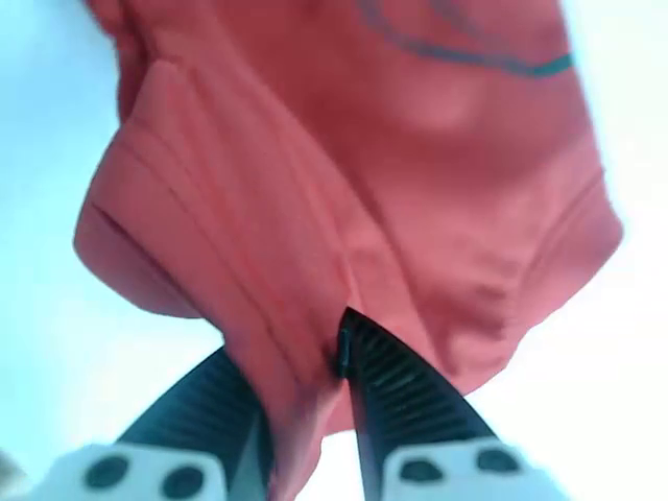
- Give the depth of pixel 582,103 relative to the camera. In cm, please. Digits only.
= 15.7
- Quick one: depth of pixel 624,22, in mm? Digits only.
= 153
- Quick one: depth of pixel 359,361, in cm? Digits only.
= 10.7
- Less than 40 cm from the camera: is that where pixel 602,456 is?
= Yep.
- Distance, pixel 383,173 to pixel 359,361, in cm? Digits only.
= 7.1
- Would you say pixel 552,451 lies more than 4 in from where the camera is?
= Yep.
